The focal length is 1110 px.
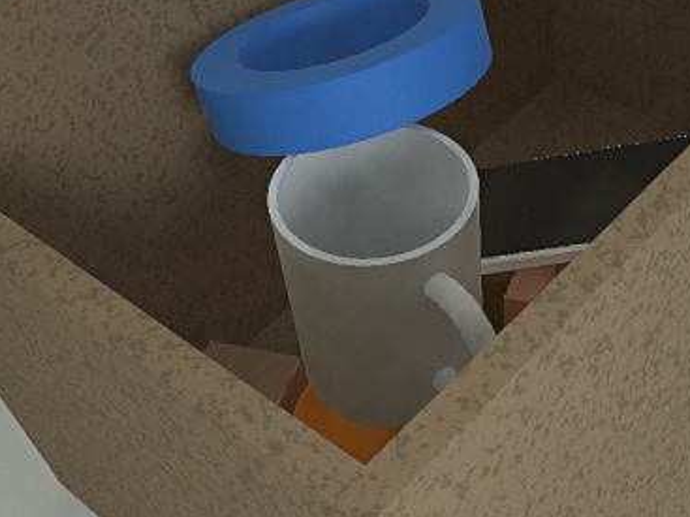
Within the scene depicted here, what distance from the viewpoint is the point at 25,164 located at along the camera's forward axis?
0.442 metres

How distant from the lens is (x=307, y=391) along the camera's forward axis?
0.460 metres

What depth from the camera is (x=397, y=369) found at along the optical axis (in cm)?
40.0

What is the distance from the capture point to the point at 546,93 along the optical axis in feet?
2.208

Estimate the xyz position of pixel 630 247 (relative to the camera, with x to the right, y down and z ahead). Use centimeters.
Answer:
(7.1, -0.3, 27.3)

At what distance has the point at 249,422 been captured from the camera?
25.9cm

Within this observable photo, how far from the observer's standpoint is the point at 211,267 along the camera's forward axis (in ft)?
1.757

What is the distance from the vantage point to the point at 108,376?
316 mm

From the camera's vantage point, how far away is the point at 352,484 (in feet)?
0.789

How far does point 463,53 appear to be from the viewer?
1.306 ft

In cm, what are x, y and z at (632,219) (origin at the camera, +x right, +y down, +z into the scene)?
(7.4, -1.0, 28.0)
